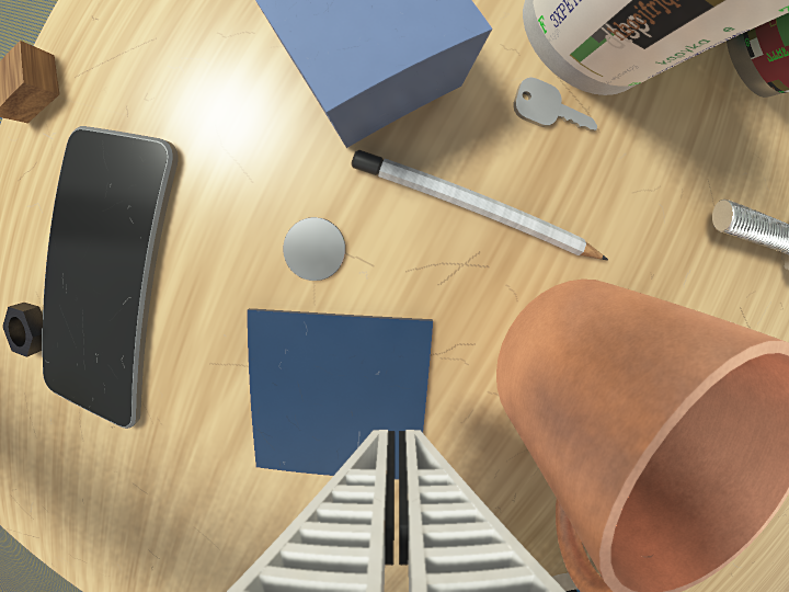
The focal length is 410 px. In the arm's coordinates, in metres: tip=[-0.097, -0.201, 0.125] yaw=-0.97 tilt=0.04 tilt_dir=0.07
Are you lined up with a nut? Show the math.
Nut: at (16, 330)
Going straight down, the gripper lands at: (393, 365)
Offset right in the picture ≈ -0.211 m
Offset up in the picture ≈ 0.011 m
Picture right, in the arm's axes = (cos(yaw), sin(yaw)) = (cos(-0.97), sin(-0.97)) = (0.565, -0.825)
Picture up, in the arm's axes = (-sin(yaw), cos(yaw)) = (0.825, 0.565)
Move = offset right · picture right + offset up · picture up = -0.211 · (0.565, -0.825) + 0.011 · (0.825, 0.565) = (-0.110, 0.180) m
Goal = tip + move = (-0.097, -0.201) + (-0.110, 0.180) = (-0.207, -0.021) m
Length of the move = √((-0.110)² + 0.180²) = 0.211 m
Lined up (within 0.02 m)? 0.211 ≥ 0.02, so no
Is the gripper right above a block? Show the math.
Block: at (377, 54)
Going straight down, the gripper lands at: (393, 365)
Offset right in the picture ≈ -0.005 m
Offset up in the picture ≈ 0.106 m
Picture right, in the arm's axes = (cos(yaw), sin(yaw)) = (cos(-0.97), sin(-0.97)) = (0.565, -0.825)
Picture up, in the arm's axes = (-sin(yaw), cos(yaw)) = (0.825, 0.565)
Move = offset right · picture right + offset up · picture up = -0.005 · (0.565, -0.825) + 0.106 · (0.825, 0.565) = (0.085, 0.064) m
Goal = tip + move = (-0.097, -0.201) + (0.085, 0.064) = (-0.012, -0.137) m
Length of the move = √(0.085² + 0.064²) = 0.106 m
Lined up (within 0.02 m)? 0.106 ≥ 0.02, so no
